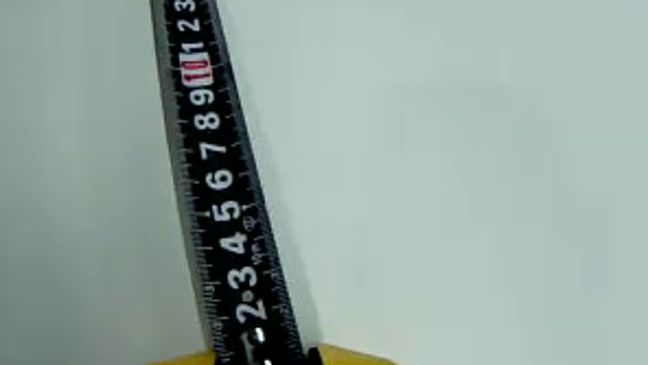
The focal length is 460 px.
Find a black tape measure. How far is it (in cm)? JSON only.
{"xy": [244, 293], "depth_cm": 11.5}
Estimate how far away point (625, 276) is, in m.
0.128
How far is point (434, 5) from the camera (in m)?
0.175
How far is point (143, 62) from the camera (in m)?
0.167
